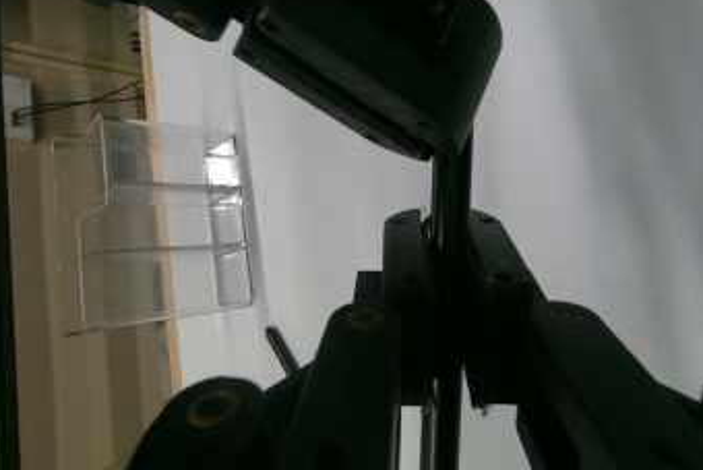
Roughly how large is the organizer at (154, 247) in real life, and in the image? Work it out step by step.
Physical span ≈ 12.3 cm
Edge pixels: (140, 123), (160, 319)
Span in pixels = √((160 − 140)² + (319 − 123)²) = 197 px
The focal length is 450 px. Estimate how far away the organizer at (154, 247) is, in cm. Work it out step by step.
Depth = focal length × physical span / span in pixels = 450 × 12.3 / 197 = 28.1 cm
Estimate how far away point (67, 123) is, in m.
1.33
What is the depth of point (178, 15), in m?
0.08
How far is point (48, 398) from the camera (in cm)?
114.4
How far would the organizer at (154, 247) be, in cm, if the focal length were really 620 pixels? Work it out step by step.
Depth = focal length × physical span / span in pixels = 620 × 12.3 / 197 = 38.7 cm
